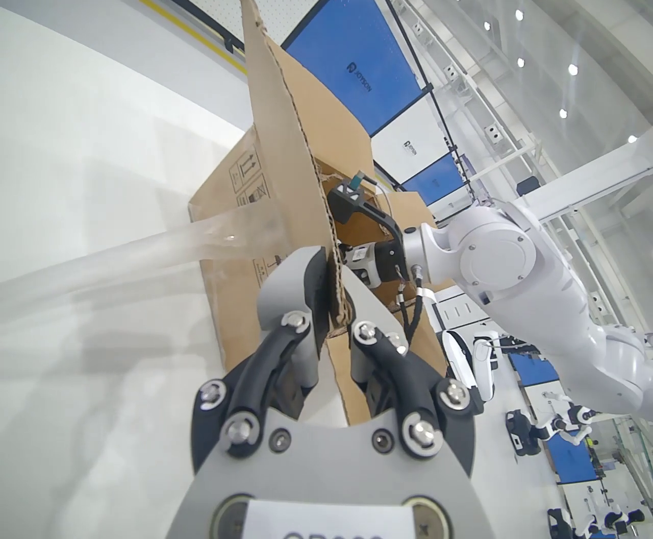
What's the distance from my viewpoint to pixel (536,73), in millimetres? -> Approximately 4920 mm
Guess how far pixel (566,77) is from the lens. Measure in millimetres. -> Approximately 4462 mm
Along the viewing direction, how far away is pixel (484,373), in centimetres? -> Approximately 192.4 cm
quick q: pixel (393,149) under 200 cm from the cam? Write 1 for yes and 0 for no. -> 0
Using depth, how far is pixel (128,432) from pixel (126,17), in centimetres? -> Approximately 203.0 cm
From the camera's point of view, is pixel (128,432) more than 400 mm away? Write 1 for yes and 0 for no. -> 0
